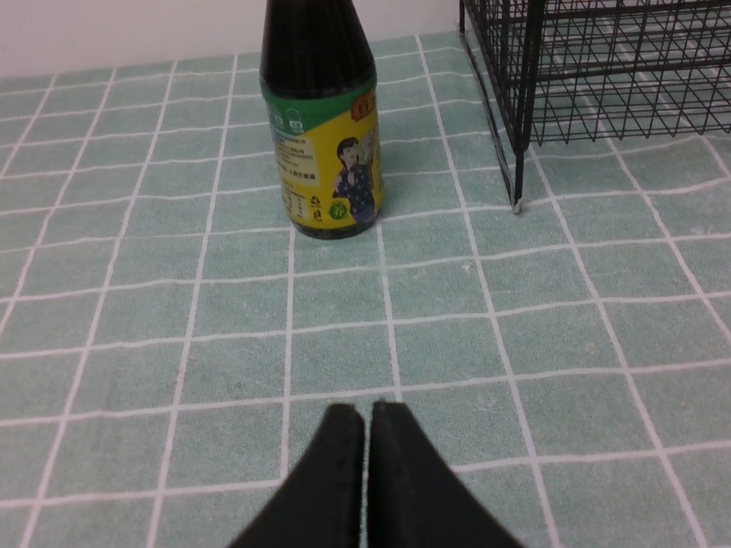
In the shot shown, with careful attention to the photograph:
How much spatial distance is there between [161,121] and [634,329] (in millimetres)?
343

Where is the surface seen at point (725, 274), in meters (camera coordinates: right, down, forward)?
(0.172, 0.000, 0.335)

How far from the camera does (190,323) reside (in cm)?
33.3

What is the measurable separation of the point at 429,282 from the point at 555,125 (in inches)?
6.58

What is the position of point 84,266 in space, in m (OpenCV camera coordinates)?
(-0.152, -0.004, 0.370)

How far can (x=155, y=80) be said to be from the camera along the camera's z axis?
533 mm

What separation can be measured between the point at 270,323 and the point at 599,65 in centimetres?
31.2

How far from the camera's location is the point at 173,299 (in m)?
0.346

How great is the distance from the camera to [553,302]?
328 mm

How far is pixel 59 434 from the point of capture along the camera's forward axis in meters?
0.288

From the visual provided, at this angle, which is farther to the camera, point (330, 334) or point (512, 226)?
point (512, 226)

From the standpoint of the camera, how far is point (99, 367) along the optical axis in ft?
1.033

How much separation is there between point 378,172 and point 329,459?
285 mm

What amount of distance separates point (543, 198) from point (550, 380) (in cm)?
13.2

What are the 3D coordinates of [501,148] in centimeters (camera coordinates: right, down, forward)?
(8.3, -7.7, 42.6)

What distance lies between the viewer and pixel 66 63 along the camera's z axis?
0.553 m

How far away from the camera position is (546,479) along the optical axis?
0.853ft

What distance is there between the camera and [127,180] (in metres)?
0.431

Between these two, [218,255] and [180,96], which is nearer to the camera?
[218,255]

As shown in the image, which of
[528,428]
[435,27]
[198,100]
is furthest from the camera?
[435,27]

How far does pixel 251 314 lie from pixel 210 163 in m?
0.146

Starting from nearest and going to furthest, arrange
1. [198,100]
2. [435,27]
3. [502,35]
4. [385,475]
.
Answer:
[385,475] < [502,35] < [198,100] < [435,27]

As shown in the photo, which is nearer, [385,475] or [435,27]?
[385,475]
